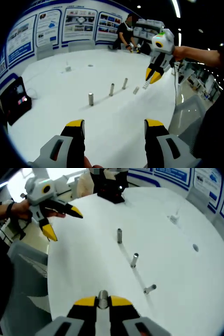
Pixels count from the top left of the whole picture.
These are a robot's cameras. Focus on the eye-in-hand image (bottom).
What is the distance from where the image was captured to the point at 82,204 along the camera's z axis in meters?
0.508

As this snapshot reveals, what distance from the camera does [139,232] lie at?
1.071 ft

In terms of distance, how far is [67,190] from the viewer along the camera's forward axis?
10.018 feet

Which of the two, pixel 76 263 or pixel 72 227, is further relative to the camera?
pixel 72 227

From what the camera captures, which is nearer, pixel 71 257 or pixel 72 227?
pixel 71 257

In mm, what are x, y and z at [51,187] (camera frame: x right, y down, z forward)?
(-151, -171, 151)

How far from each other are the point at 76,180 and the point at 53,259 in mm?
1166

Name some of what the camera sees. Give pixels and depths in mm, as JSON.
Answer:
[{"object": "small spring", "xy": [103, 299], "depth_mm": 108}]

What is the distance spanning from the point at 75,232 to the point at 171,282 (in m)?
0.397

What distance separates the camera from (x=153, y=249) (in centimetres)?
28.1

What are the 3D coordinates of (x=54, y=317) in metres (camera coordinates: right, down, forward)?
(-0.161, 0.193, 0.171)

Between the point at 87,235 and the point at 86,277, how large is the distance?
0.168 m

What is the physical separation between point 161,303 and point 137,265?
0.131m

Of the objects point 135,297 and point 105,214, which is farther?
point 105,214

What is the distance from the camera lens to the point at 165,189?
0.677m

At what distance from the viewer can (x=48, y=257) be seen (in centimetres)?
29.1

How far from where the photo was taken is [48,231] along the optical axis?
0.514ft

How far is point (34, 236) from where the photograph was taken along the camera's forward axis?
162.1 centimetres
